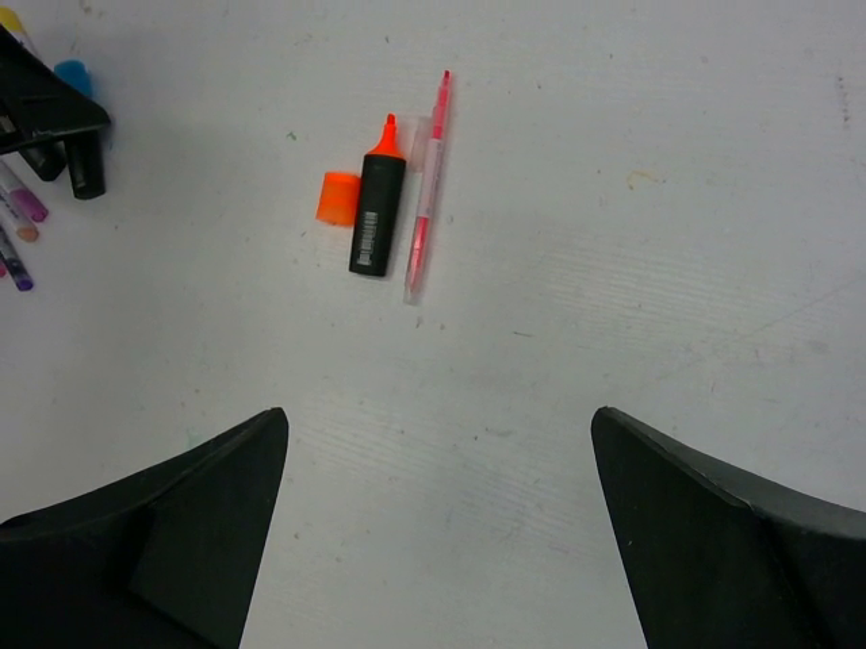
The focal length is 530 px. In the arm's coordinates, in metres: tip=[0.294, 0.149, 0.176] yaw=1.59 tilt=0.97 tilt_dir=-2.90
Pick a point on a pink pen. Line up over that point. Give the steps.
Pink pen: pixel (430, 175)
Going straight down, the gripper lands at: (527, 380)
Offset right in the image ≈ -0.056 m
Offset up in the image ≈ 0.123 m
Image right, in the arm's axes = (cos(yaw), sin(yaw)) = (cos(1.59), sin(1.59)) = (-0.019, 1.000)
Image up, in the arm's axes = (-sin(yaw), cos(yaw)) = (-1.000, -0.019)
Move = offset right × image right + offset up × image up = -0.056 × (-0.019, 1.000) + 0.123 × (-1.000, -0.019) = (-0.122, -0.058) m
Target = tip + move = (0.294, 0.149) + (-0.122, -0.058) = (0.172, 0.091) m
Distance to move = √((-0.122)² + (-0.058)²) = 0.135 m
Lined up before the move (within 0.02 m)? 0.135 ≥ 0.02, so no
